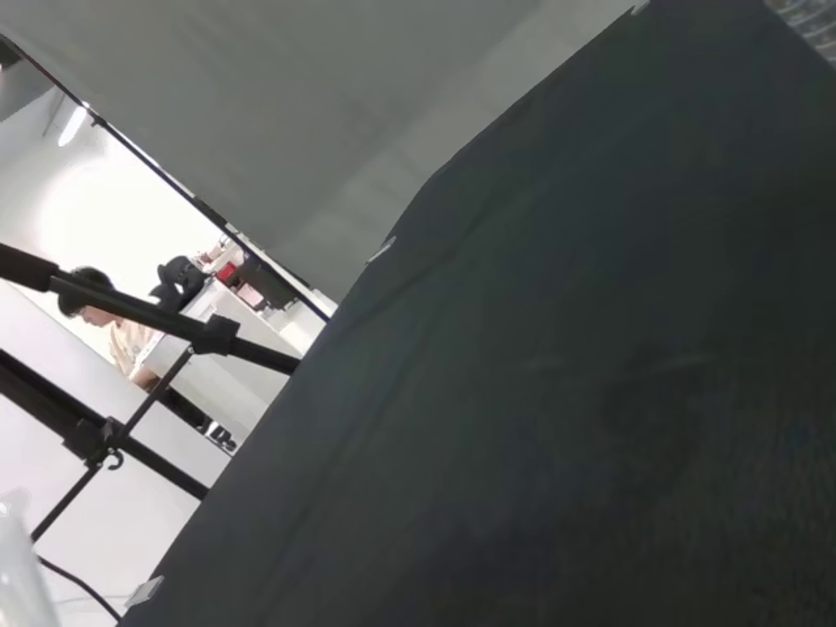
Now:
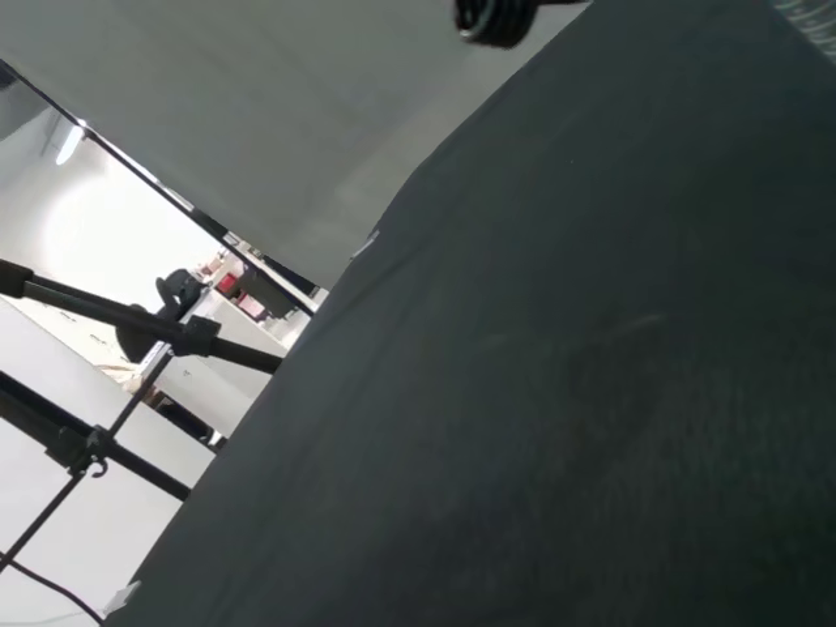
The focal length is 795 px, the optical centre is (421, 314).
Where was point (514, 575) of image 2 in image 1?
[562, 599]
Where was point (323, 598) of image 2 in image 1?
[364, 607]
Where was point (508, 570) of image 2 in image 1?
[557, 593]
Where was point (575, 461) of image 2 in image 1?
[619, 494]
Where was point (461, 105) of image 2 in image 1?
[471, 106]
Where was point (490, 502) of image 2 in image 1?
[534, 526]
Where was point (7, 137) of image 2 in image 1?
[8, 117]
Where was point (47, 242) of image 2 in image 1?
[44, 222]
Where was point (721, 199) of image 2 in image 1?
[757, 247]
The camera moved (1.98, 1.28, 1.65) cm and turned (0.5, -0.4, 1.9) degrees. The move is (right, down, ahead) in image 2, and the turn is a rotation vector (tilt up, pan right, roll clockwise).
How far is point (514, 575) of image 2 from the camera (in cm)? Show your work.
Same point in image 1: (562, 599)
Lens distortion: small
With the camera's turn undone = (562, 599) rotated by (-0.5, 0.4, -1.9) degrees = (578, 602)
Disparity in x = 578 - 514 = 64 px
Pixels from centre = 578 - 421 = 157 px
Depth = (focal length × move right - pixels from centre × move ahead) / disparity = (795 × 1.98 - 157 × 1.65) / 64 = (1574.1 - 259.05) / 64 = 1315.05 / 64 = 20.5 cm
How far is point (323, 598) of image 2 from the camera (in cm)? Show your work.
Same point in image 1: (364, 607)
Lens distortion: small
With the camera's turn undone = (364, 607) rotated by (-0.5, 0.4, -1.9) degrees = (379, 616)
Disparity in x = 379 - 323 = 56 px
Pixels from centre = 379 - 421 = -42 px
Depth = (focal length × move right - pixels from centre × move ahead) / disparity = (795 × 1.98 - (-42) × 1.65) / 56 = (1574.1 - (-69.3)) / 56 = 1643.4 / 56 = 29.3 cm
